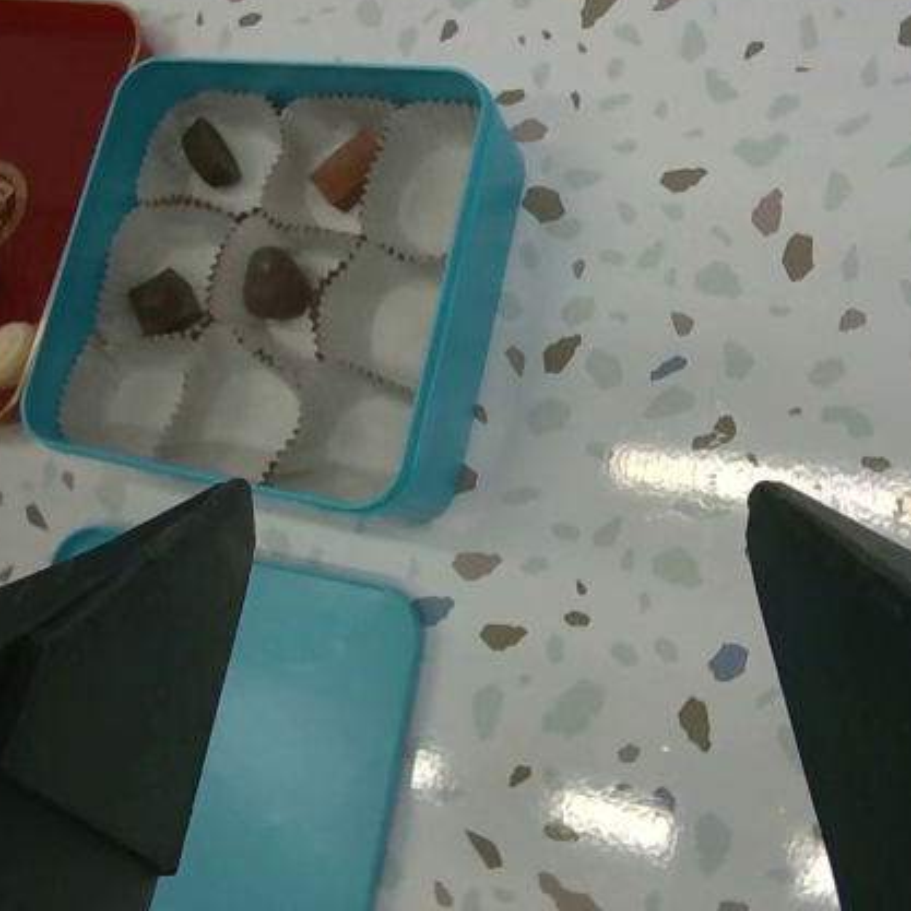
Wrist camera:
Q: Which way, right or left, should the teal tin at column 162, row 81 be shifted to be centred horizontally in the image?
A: right
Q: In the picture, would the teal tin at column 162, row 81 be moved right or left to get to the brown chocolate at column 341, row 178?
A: right
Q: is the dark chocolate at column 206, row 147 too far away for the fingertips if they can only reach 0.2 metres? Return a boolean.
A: true
